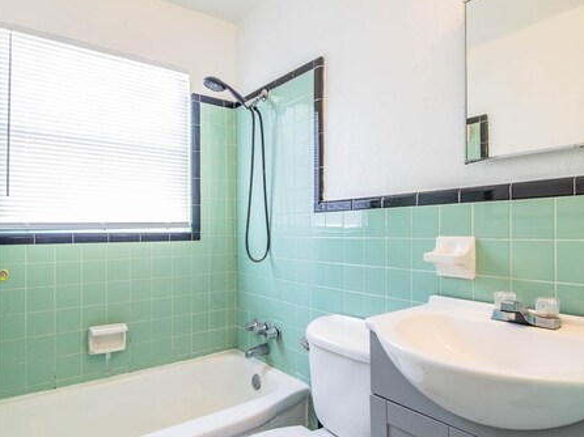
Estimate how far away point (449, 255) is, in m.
1.211
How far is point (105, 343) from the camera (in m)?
1.922
